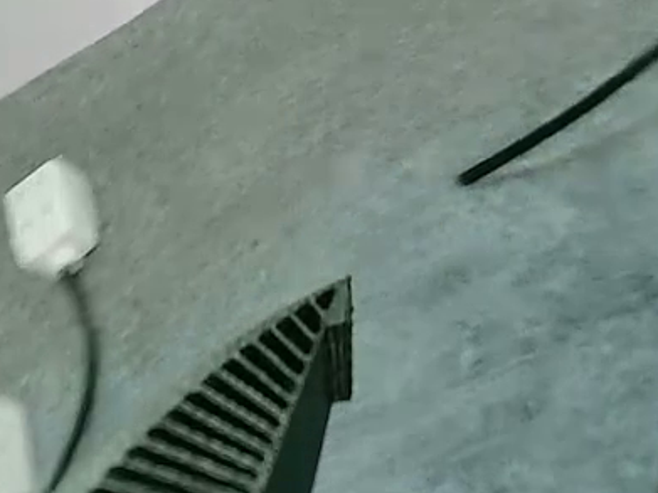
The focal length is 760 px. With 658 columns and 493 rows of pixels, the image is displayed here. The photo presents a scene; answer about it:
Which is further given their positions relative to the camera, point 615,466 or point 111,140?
point 111,140

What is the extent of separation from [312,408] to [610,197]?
14.1 centimetres

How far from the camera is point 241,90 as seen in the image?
34.1 cm

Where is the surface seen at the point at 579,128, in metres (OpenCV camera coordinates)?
(0.080, -0.037, 0.236)

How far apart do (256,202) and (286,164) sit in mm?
19

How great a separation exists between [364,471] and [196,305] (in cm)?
9.8

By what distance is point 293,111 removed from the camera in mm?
314

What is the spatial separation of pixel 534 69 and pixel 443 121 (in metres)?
0.037

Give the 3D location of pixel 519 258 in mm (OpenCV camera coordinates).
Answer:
(56, 4, 223)

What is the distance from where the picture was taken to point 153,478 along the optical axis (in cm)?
9.0

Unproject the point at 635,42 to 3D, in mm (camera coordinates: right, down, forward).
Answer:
(102, -67, 242)

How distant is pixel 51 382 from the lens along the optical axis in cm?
30.1

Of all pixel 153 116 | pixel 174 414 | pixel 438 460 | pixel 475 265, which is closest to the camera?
pixel 174 414

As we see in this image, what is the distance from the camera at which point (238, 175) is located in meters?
0.310

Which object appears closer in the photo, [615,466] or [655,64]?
[615,466]

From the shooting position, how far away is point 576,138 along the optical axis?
23.4 centimetres

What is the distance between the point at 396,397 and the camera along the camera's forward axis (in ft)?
0.724

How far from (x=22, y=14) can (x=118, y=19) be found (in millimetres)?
50

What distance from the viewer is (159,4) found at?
428 mm

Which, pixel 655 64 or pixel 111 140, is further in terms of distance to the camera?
pixel 111 140

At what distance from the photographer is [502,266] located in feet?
0.737

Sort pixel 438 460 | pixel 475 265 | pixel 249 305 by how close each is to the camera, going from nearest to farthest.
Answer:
pixel 438 460 → pixel 475 265 → pixel 249 305

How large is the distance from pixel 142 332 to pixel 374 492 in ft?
0.390
